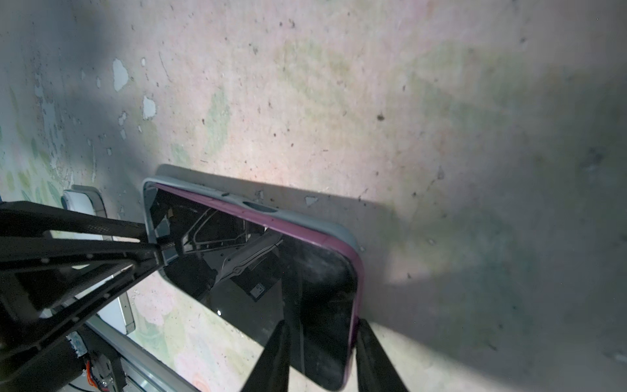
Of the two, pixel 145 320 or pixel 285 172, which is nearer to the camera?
pixel 285 172

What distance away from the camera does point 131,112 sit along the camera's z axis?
0.155 meters

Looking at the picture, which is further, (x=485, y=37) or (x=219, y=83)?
(x=219, y=83)

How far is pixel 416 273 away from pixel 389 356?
4.3 centimetres

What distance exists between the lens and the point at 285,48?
0.308 ft

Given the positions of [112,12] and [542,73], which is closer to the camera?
[542,73]

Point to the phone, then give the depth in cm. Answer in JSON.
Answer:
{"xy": [271, 271], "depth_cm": 10.7}

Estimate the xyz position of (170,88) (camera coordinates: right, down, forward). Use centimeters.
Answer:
(-8.8, -6.5, 13.1)

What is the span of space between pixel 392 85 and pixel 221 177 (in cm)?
9.9

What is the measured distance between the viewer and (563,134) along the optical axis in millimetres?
63

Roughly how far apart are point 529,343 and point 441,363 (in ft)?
0.107

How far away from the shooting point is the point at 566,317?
71 mm

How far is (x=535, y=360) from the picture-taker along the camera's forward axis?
0.255ft

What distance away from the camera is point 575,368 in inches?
2.88

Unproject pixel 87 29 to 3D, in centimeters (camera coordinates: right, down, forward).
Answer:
(-16.3, -11.6, 15.6)

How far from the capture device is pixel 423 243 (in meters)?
0.086

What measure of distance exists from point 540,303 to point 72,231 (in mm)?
223

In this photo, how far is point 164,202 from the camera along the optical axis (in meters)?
0.133

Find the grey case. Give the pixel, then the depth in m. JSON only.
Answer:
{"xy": [298, 217], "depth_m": 0.106}
